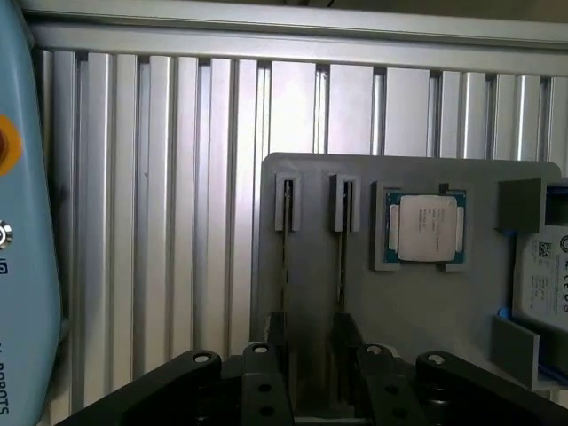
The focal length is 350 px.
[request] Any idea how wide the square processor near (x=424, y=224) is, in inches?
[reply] 2.0
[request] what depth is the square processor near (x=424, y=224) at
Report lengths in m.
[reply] 0.221
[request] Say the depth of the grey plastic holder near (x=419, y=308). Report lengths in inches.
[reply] 9.3
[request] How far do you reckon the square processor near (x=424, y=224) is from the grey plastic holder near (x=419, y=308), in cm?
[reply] 6.0
